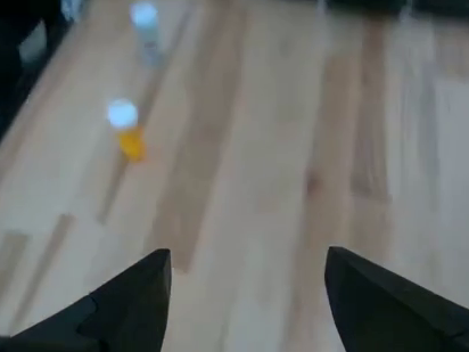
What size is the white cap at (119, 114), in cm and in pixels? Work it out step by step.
Real span ≈ 2.7 cm
Edges: (107, 114), (137, 114)
Span in the image = 137 − 107 = 30 px
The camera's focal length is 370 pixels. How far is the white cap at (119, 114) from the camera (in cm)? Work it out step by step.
Distance = focal length × real span ÷ span in the image = 370 × 2.7 ÷ 30 = 33.3 cm
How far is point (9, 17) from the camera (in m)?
0.96
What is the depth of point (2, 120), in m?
0.41
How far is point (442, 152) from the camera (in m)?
0.38
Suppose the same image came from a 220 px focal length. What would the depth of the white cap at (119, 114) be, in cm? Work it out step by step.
Distance = focal length × real span ÷ span in the image = 220 × 2.7 ÷ 30 = 19.8 cm
